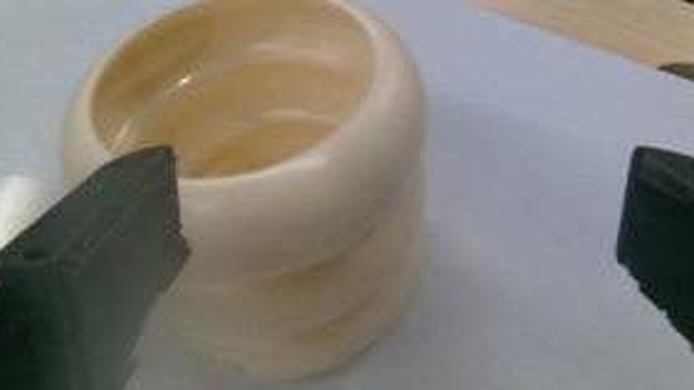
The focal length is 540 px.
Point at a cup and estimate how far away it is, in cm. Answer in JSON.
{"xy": [258, 176], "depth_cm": 12.2}
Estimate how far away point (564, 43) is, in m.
0.293
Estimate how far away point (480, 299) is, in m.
0.198
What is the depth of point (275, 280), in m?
0.139
